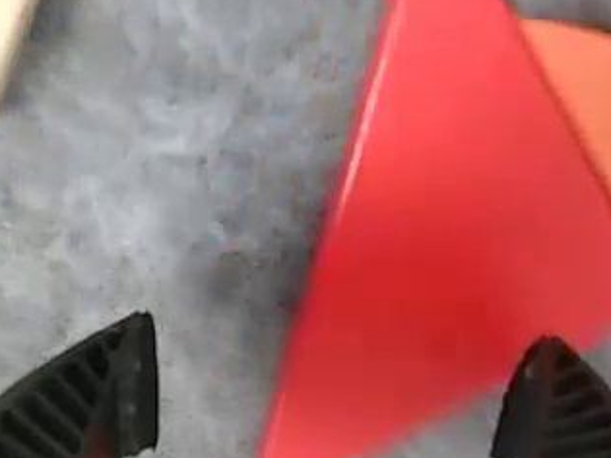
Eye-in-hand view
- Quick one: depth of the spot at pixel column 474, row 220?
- 5.0 inches
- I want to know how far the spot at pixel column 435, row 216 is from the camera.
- 5.0 inches
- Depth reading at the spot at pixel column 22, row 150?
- 4.9 inches
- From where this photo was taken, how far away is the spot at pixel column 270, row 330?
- 5.4 inches
